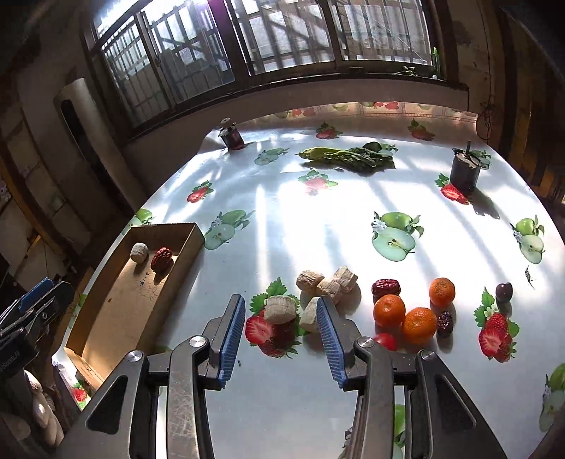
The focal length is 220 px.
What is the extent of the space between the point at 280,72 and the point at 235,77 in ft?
1.040

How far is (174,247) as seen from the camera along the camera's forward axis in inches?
14.04

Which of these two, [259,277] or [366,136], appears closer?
[259,277]

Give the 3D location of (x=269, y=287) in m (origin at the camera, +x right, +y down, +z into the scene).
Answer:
(-0.012, 0.054, 0.260)

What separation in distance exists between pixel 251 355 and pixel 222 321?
14.1 cm

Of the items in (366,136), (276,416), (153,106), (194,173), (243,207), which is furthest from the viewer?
(153,106)

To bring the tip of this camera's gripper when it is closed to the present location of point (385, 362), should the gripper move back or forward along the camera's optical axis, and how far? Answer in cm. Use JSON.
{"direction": "back", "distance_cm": 6.7}

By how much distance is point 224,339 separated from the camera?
80 millimetres

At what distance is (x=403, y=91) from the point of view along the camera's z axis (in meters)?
0.816

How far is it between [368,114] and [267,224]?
0.455 m

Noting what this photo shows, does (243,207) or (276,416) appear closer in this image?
(276,416)

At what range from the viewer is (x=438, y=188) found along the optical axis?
0.300 meters

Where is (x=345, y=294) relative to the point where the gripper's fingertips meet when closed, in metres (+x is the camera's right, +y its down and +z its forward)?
(0.073, 0.020, 0.099)

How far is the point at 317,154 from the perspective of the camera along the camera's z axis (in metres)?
0.419

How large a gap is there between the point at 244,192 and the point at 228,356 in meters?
0.379

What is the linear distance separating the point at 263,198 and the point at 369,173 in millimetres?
205

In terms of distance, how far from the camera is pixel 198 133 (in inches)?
52.95

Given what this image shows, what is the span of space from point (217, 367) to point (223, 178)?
0.482m

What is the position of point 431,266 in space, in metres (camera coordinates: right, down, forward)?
(0.187, 0.027, 0.217)

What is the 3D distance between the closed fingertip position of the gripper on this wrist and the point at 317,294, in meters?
0.103

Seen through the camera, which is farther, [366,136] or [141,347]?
[366,136]

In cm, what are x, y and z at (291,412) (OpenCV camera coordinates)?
(1.2, 15.8, 15.7)

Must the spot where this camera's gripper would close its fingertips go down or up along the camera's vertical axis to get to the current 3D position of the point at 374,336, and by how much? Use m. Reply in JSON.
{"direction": "down", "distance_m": 0.056}

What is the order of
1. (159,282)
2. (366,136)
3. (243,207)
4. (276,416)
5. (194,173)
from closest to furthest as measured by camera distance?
(276,416) < (159,282) < (243,207) < (366,136) < (194,173)

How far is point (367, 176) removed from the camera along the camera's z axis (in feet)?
1.194

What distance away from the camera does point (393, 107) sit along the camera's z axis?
1.483 ft

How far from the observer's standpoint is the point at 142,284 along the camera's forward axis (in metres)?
0.313
